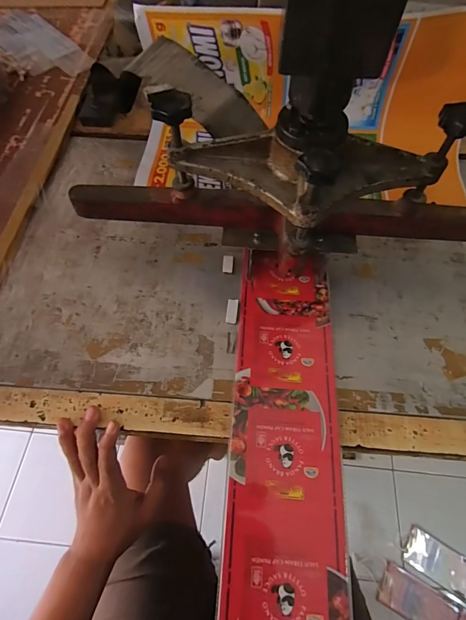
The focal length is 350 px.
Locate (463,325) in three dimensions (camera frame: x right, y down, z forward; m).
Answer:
(0.268, 0.018, 0.410)

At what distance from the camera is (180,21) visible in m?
0.480

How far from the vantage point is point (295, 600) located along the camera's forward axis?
288 millimetres

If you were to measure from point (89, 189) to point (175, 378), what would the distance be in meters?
0.225

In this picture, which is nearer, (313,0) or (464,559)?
(313,0)

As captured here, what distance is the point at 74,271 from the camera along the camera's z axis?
1.439 feet

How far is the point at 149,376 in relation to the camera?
1.227ft

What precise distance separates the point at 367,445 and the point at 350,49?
0.330 meters

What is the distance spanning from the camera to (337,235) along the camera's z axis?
1.344 ft

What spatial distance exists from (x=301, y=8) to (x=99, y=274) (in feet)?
1.088

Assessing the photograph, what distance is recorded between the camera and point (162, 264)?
445 mm

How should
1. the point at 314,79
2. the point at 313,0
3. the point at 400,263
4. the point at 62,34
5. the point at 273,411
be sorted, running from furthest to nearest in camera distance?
the point at 62,34 > the point at 400,263 > the point at 273,411 > the point at 314,79 > the point at 313,0

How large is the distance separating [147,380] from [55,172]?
13.97 inches

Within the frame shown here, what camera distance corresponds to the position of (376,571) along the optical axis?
1034mm

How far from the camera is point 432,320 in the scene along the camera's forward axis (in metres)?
0.410

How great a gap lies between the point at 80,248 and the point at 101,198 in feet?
0.309

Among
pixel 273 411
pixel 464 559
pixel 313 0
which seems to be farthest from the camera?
pixel 464 559

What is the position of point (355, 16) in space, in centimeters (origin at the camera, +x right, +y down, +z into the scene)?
(7.5, -17.9, 21.5)

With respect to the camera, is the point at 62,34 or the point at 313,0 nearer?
the point at 313,0

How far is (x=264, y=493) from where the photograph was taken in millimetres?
321

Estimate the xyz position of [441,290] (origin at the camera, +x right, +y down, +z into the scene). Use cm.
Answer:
(25.5, -2.4, 43.2)

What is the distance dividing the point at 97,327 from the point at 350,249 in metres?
0.301

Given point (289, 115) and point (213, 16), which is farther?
point (213, 16)
